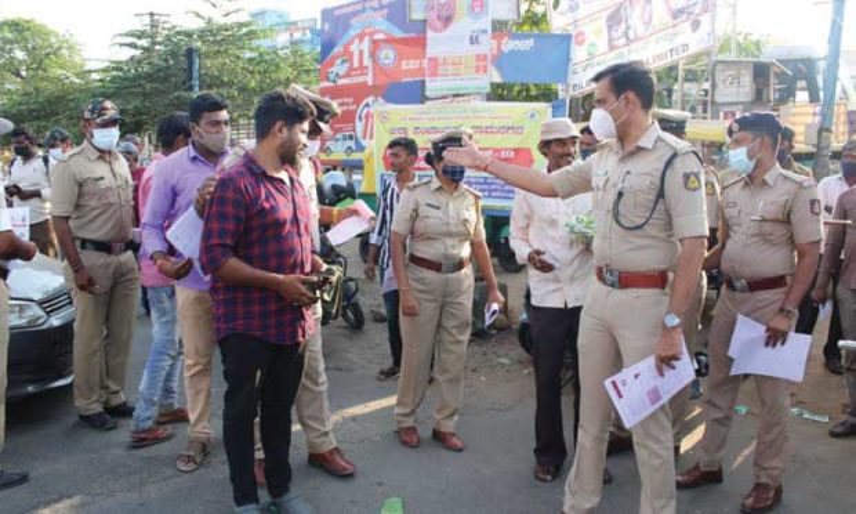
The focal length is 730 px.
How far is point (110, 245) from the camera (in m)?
4.465
